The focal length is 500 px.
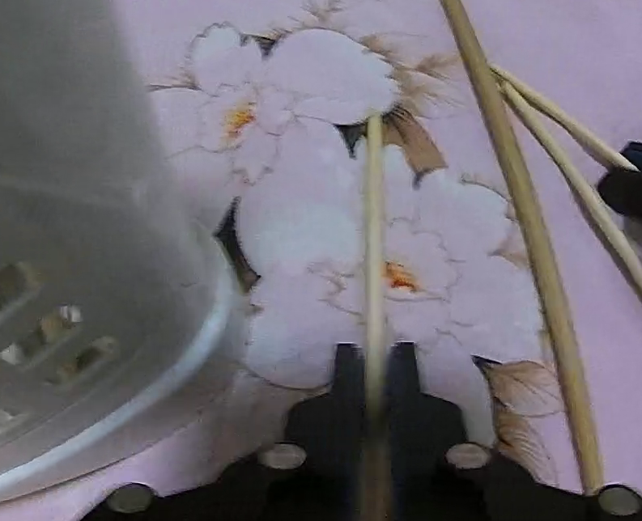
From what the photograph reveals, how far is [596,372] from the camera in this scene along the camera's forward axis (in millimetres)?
126

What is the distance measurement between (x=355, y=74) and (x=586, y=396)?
0.437 ft

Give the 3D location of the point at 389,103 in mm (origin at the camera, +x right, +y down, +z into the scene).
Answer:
(23, -54, 166)

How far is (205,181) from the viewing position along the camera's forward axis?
0.153 m

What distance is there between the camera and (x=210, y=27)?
0.183 m

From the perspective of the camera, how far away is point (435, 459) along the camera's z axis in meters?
0.083

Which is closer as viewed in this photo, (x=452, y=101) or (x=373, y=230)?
(x=373, y=230)

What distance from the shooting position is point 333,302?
5.29 inches

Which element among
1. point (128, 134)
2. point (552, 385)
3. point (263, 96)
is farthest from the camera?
point (263, 96)

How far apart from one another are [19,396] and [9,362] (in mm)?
12

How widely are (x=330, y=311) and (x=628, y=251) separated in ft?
0.327

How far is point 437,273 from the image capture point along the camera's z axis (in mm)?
139

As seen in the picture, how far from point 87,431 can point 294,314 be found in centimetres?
6.2

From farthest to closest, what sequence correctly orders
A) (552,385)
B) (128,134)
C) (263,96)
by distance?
(263,96) > (552,385) > (128,134)

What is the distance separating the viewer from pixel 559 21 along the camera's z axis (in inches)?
7.50

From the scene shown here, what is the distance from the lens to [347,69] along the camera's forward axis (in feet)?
0.565

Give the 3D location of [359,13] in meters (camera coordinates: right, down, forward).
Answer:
(0.014, -0.102, 0.187)

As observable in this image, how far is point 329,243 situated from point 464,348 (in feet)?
0.156

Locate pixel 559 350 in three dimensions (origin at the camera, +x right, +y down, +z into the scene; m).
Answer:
(0.068, 0.027, 0.129)

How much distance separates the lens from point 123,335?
0.084 m

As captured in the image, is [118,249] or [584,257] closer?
[118,249]

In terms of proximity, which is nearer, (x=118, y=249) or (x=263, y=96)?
(x=118, y=249)

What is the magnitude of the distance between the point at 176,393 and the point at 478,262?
91 millimetres
